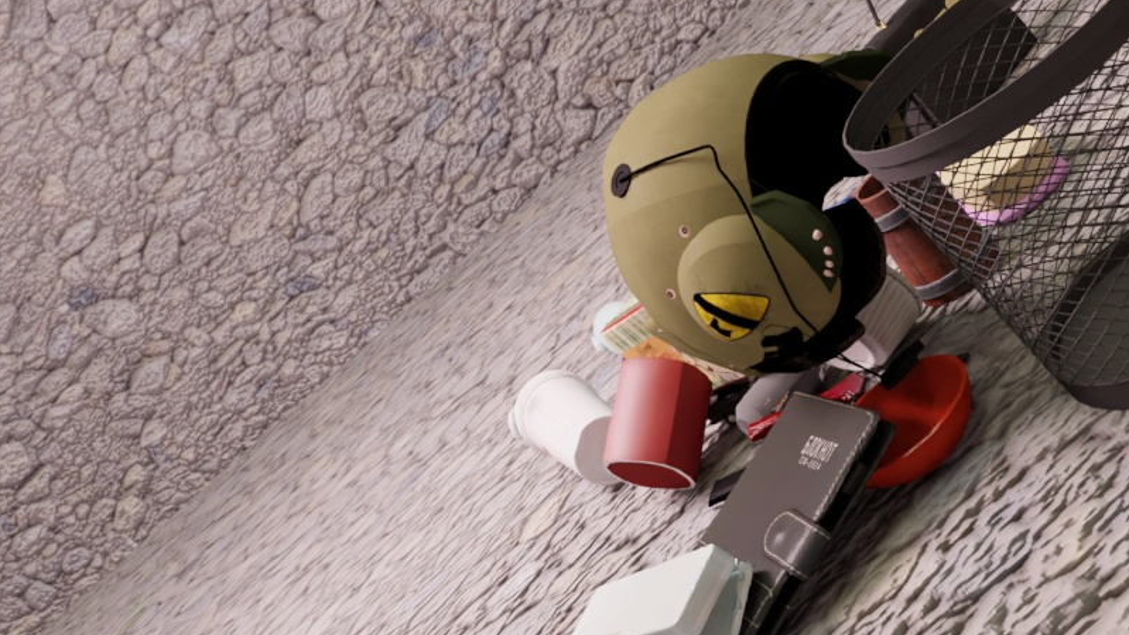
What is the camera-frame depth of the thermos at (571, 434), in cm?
136.4
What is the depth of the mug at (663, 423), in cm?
116.8
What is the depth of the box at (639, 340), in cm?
118.8
